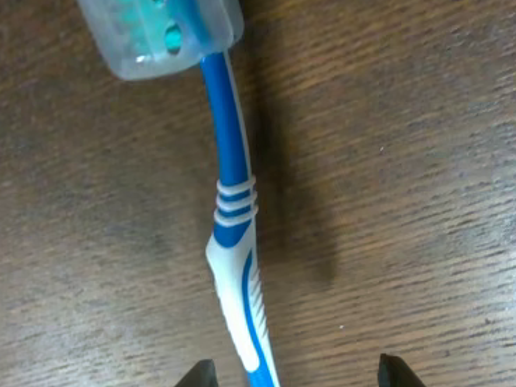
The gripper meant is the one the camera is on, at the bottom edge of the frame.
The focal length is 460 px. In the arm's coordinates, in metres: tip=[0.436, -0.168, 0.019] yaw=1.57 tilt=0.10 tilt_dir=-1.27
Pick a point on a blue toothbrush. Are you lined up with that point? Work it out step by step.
Blue toothbrush: at (164, 16)
Going straight down, the gripper lands at: (295, 306)
Error right in the picture ≈ -0.021 m
Error up in the picture ≈ 0.070 m
Picture right, in the arm's axes = (cos(yaw), sin(yaw)) = (cos(1.57), sin(1.57)) = (0.001, 1.000)
Picture up, in the arm's axes = (-sin(yaw), cos(yaw)) = (-1.000, 0.001)
Move = error right * picture right + error up * picture up = -0.021 * (0.001, 1.000) + 0.070 * (-1.000, 0.001) = (-0.070, -0.021) m
New position = tip + move = (0.436, -0.168) + (-0.070, -0.021) = (0.366, -0.189) m
Length of the move = sqrt((-0.070)^2 + (-0.021)^2) = 0.073 m
Lined up (within 0.02 m)? 0.073 >= 0.02, so no
